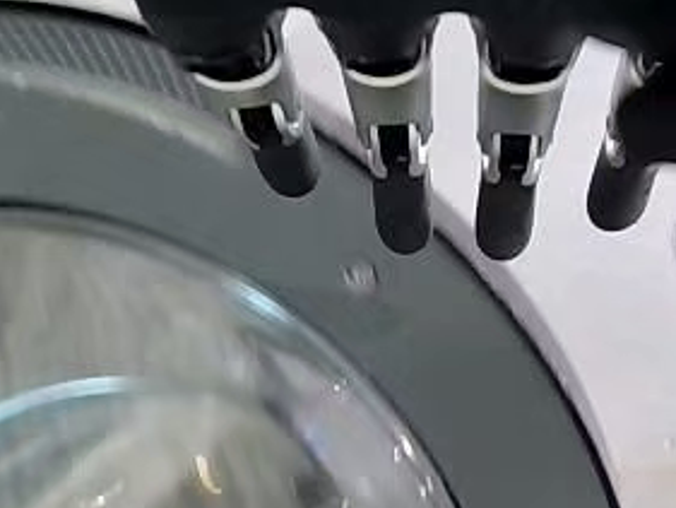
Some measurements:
Identify whichever of the surface at (503, 227) and the surface at (63, 403) lies farther from the camera. Answer: surface at (63, 403)
need distance the surface at (503, 227) to the surface at (383, 229)
(in cm) Leave out the unit. Answer: 2.7
Relative to the camera, is the surface at (528, 1) farther off than the surface at (321, 239)? Return a boolean. Answer: False
Checking: how far is the surface at (383, 229) from my camera right now (cm)? Leave out the unit. Answer: 17.0
